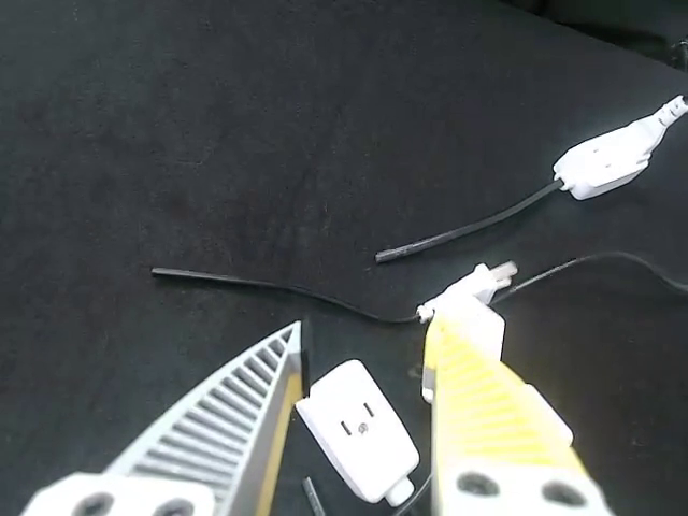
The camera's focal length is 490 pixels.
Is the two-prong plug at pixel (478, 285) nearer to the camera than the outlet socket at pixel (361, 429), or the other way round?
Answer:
outlet socket
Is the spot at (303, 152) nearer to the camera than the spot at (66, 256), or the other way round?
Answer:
spot at (66, 256)
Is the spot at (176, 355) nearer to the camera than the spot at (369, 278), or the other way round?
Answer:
spot at (176, 355)
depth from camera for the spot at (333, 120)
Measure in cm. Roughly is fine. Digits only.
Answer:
29
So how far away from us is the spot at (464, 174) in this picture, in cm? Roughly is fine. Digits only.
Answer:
29
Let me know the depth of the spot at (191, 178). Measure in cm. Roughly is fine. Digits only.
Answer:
25
